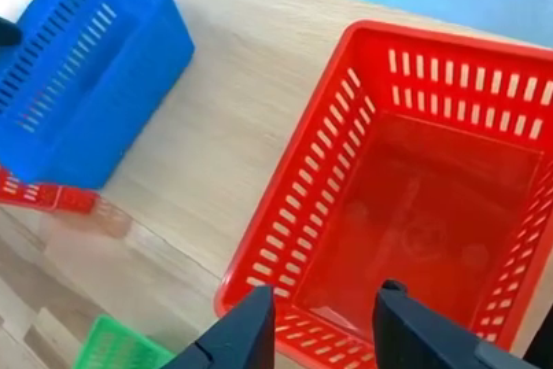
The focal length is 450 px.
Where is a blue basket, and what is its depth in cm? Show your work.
Location: (58, 107)
Endpoints: (21, 29), (148, 117)
Apparent size = sqrt((148 - 21)^2 + (117 - 29)^2) = 155 px
Actual size: about 11.3 cm
Depth = focal length * actual size / apparent size = 450 * 11.3 / 155 = 32.8 cm
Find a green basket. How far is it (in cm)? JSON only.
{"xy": [121, 357], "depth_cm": 43.8}
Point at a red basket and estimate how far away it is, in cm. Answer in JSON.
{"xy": [48, 198], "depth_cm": 52.7}
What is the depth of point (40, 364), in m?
0.488
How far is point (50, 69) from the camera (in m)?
0.338
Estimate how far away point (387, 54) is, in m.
0.214
